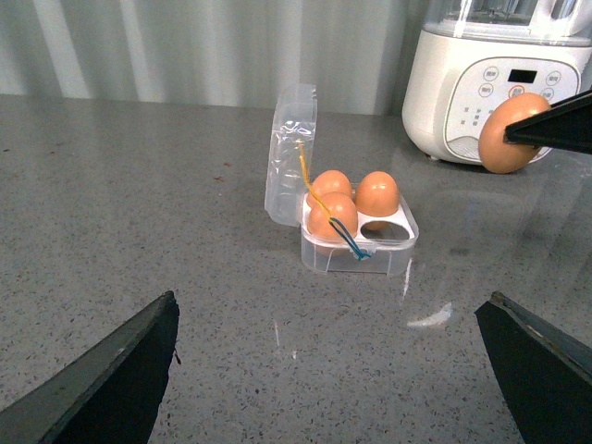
Comparing point (524, 177) and point (165, 253), the more distant object is point (524, 177).
From the camera's viewpoint, the closer of point (412, 205) and point (39, 246) is point (39, 246).
Seen from the camera, point (268, 223) lies at a depth of 0.39 m.
